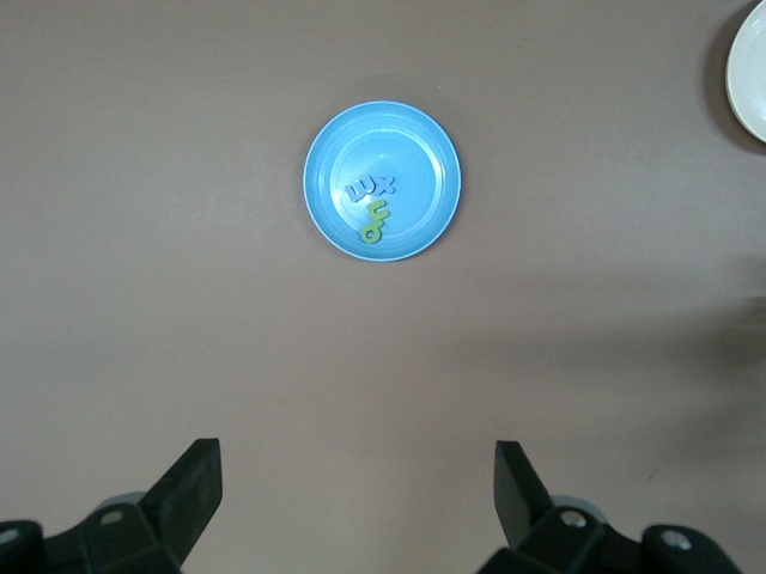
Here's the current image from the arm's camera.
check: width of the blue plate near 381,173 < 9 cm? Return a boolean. false
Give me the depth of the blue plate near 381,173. 60.0 cm from the camera.
